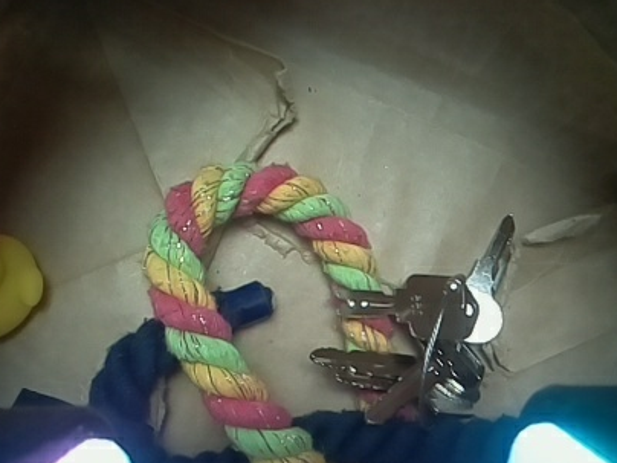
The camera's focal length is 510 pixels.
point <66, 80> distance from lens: 17.4 cm
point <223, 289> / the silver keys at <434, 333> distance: 7.2 cm
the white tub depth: not found
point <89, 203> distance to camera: 17.0 cm
